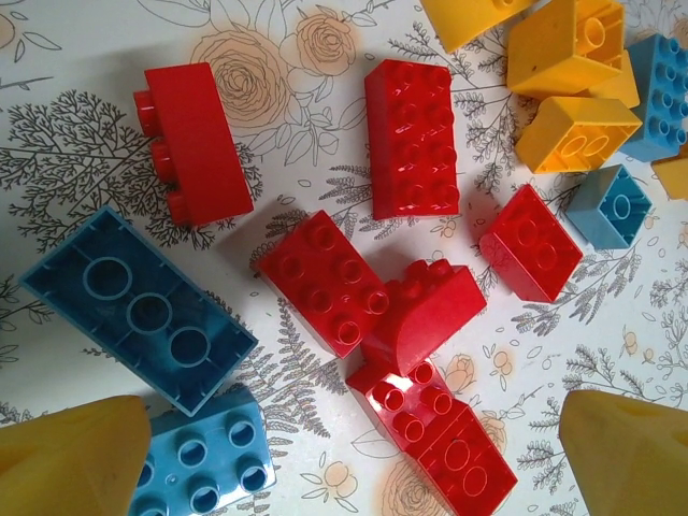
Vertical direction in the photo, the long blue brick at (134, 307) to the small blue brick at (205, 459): down.
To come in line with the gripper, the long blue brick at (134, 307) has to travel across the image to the right.
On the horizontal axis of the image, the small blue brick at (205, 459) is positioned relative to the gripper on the left.
